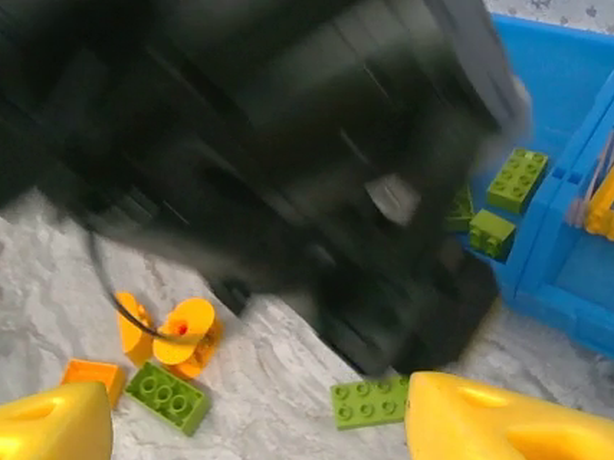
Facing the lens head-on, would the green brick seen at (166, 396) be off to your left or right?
right
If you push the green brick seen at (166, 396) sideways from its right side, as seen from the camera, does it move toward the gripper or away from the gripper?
away from the gripper
